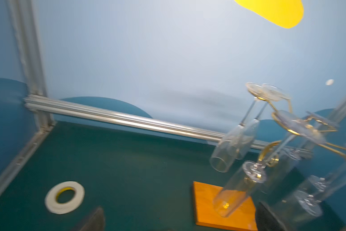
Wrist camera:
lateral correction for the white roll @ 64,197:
left by 26.4 cm
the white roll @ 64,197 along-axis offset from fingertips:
17.5 cm
